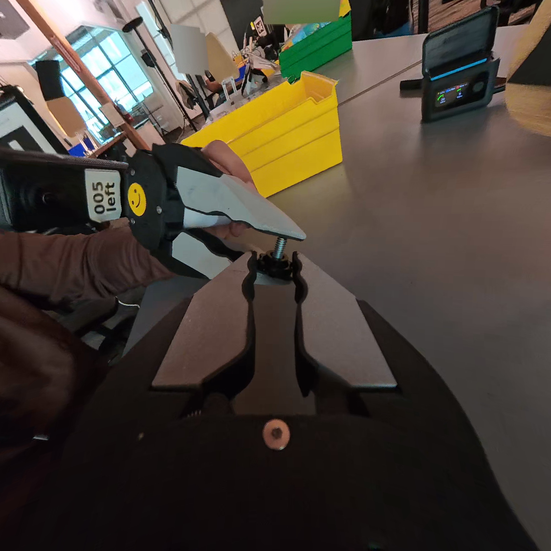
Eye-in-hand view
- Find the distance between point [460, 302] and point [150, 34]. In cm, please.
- 712 cm
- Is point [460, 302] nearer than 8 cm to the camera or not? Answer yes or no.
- No
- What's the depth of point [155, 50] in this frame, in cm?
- 479 cm
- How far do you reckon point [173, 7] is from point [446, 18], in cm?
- 534 cm
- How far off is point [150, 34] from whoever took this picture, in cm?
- 464 cm
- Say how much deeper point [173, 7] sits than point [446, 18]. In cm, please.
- 179 cm
